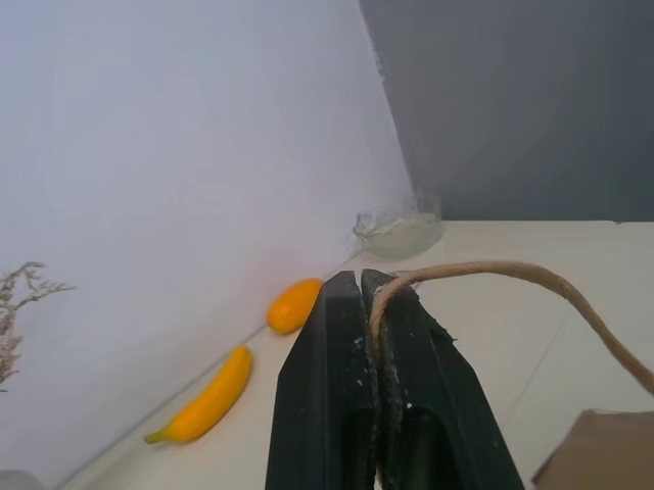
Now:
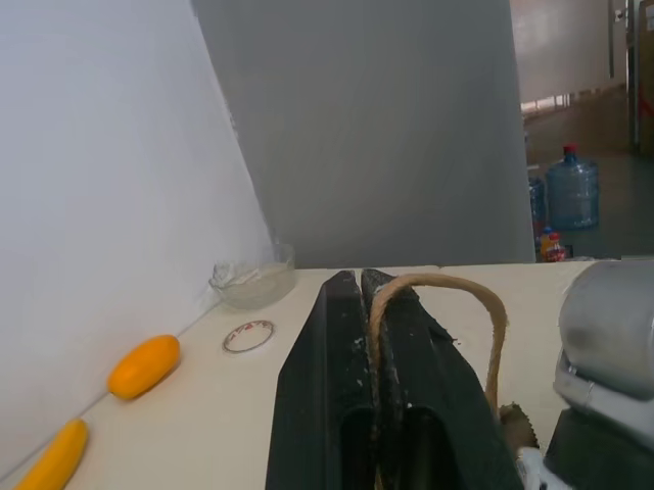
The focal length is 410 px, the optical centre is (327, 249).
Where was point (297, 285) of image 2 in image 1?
[443, 237]
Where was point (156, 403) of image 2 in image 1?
hidden
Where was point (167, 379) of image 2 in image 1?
hidden
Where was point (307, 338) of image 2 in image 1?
on the gripper
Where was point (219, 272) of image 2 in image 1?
[362, 220]
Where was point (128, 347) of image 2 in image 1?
[281, 287]
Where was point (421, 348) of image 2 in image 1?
on the gripper
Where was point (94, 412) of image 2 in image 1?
[256, 341]
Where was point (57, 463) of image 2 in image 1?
[231, 380]
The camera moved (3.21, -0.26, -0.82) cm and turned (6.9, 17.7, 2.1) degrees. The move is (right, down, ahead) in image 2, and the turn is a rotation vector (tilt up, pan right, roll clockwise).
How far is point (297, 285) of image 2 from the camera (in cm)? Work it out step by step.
Match in image 1: (443, 237)
Lens distortion: small
Without the rotation = (443, 237) rotated by (-6.9, -17.7, -2.1) degrees = (314, 285)
Disparity in x = 314 − 297 = 17 px
Pixels from centre = 314 − 327 = -13 px
Depth = (focal length × move right − pixels from centre × move ahead) ÷ disparity = (410 × 3.21 − (-13) × (-0.82)) ÷ 17 = (1316.1 − 10.66) ÷ 17 = 1305.44 ÷ 17 = 76.8 cm
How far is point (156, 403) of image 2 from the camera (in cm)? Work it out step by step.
Match in image 1: hidden, so can't triangulate
Depth ≈ 55.4 cm
